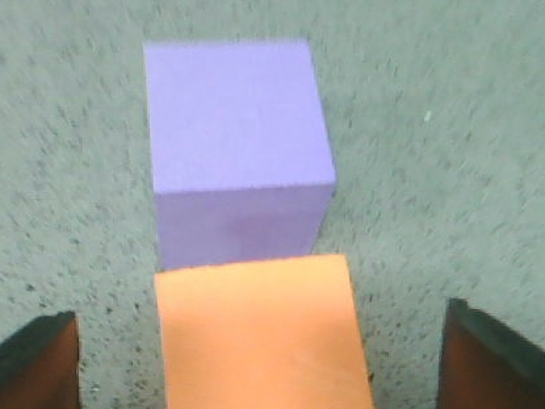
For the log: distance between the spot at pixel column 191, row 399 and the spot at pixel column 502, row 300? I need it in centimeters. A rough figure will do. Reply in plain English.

The distance from the spot at pixel column 191, row 399 to the spot at pixel column 502, row 300 is 15 cm.

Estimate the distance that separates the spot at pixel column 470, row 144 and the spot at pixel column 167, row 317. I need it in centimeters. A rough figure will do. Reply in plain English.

Going straight from the spot at pixel column 470, row 144 to the spot at pixel column 167, row 317 covers 18 cm.

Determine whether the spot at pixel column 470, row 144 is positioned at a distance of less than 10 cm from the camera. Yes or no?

No.

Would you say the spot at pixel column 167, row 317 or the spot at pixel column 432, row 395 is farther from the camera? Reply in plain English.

Between the spot at pixel column 167, row 317 and the spot at pixel column 432, row 395, the greater distance from the camera belongs to the spot at pixel column 432, row 395.

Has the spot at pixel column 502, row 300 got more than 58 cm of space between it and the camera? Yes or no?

No.

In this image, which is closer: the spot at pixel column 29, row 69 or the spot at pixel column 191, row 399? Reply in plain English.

For the spot at pixel column 29, row 69 versus the spot at pixel column 191, row 399, closer to the camera is the spot at pixel column 191, row 399.

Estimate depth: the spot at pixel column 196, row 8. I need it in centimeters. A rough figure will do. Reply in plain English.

From where the picture was taken, the spot at pixel column 196, row 8 is about 33 cm away.

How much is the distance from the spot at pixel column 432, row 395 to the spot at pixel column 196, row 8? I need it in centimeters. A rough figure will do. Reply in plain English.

Between the spot at pixel column 432, row 395 and the spot at pixel column 196, row 8, the distance is 21 cm.

